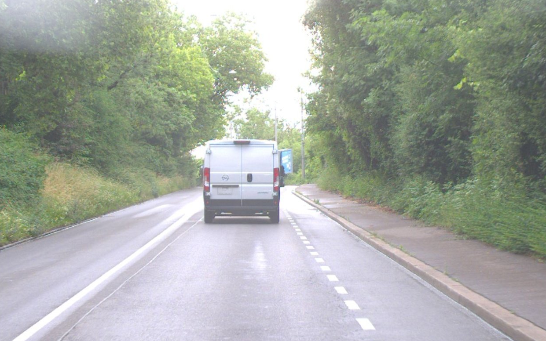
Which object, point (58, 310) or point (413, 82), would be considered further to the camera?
point (413, 82)

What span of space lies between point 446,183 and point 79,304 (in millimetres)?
19805

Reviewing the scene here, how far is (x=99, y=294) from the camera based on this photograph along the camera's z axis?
18.1m

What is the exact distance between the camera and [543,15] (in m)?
19.5

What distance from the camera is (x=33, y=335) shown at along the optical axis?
45.2 ft

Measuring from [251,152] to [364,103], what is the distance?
33.5 ft

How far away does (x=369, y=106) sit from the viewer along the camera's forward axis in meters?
48.3

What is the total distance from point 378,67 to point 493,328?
103 ft

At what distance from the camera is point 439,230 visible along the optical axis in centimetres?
3039

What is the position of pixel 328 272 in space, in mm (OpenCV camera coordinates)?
(783, 1431, 21187)

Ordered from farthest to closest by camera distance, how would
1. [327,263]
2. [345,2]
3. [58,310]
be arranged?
[345,2], [327,263], [58,310]

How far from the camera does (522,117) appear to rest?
84.9ft

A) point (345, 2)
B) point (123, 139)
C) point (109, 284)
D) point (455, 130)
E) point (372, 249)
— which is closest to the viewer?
point (109, 284)

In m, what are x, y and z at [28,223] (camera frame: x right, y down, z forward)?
(-5.58, 1.19, 34.32)

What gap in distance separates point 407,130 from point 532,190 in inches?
704

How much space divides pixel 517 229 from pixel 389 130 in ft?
87.0

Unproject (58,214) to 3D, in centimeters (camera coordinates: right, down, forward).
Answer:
(-578, 117, 4067)

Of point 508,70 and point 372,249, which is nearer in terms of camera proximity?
point 508,70

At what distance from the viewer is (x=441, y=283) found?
19289 mm

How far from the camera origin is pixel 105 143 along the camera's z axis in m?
70.6

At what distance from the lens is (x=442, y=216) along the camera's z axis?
3421 cm

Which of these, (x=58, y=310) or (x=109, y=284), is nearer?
(x=58, y=310)

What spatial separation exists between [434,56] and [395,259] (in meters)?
11.9
